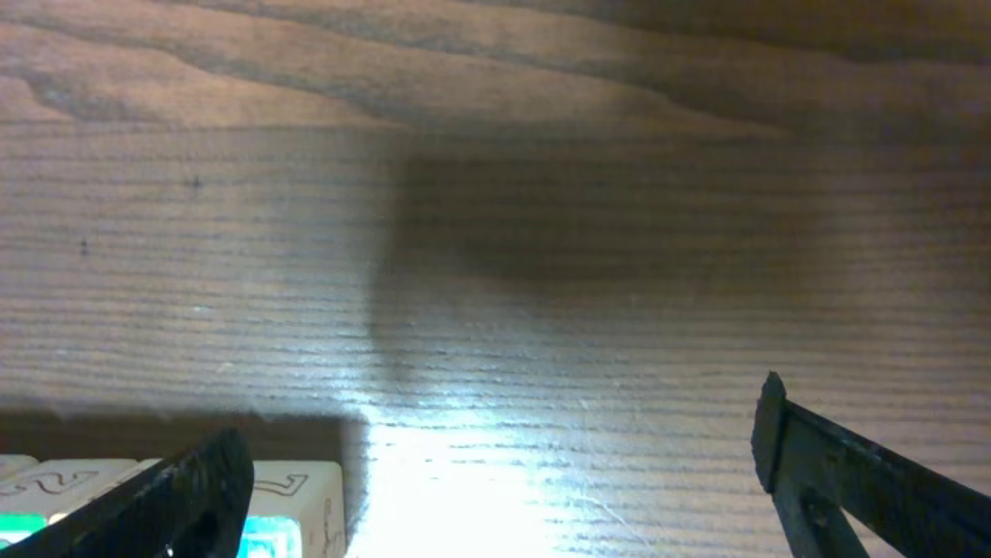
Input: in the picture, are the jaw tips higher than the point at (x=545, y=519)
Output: Yes.
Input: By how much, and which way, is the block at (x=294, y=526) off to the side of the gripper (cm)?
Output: 4.6 cm to the left.
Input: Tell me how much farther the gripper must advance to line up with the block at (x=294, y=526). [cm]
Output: About 1.0 cm.
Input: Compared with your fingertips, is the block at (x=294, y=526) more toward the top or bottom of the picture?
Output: Bottom.
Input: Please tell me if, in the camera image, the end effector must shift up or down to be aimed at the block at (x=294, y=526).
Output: Down.
